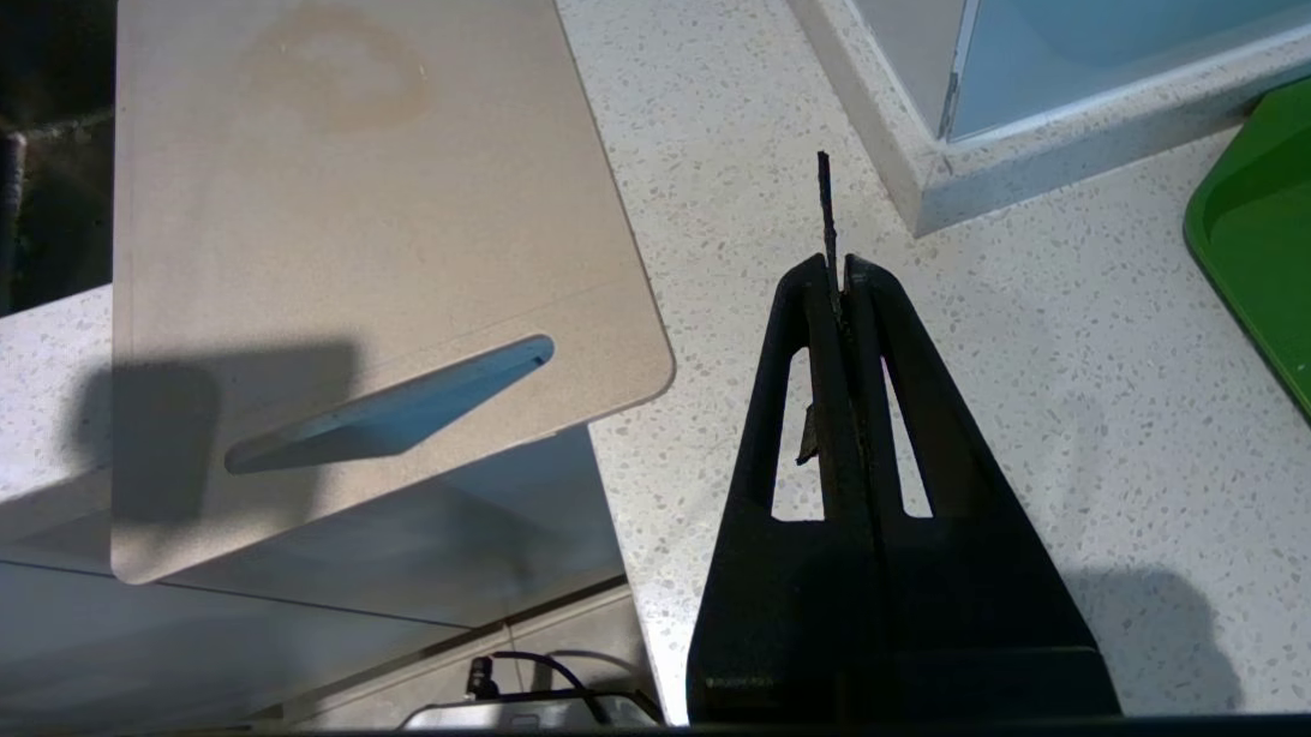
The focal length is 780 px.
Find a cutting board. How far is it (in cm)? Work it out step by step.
Location: (357, 208)
Edges: (113, 293), (597, 131)
Apparent span = √((597 - 113)² + (293 - 131)²) = 510 px
Real span ≈ 24.7 cm
Distance from the camera = focal length · real span / apparent span = 780 · 24.7 / 510 = 37.8 cm
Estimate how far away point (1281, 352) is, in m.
0.338
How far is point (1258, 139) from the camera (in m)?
0.369
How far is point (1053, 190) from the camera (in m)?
0.387
